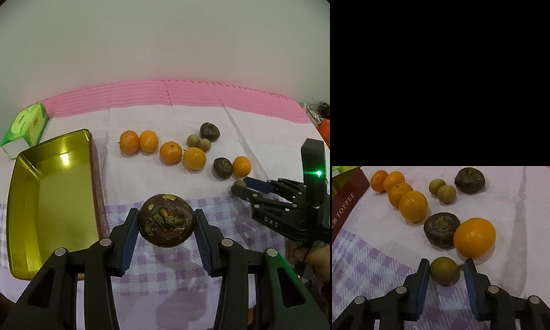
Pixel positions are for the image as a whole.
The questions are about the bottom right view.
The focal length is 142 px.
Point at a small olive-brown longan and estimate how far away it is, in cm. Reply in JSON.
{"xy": [445, 271], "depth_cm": 11.2}
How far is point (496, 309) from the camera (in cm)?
6.2
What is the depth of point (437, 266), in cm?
11.5
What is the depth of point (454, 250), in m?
0.144
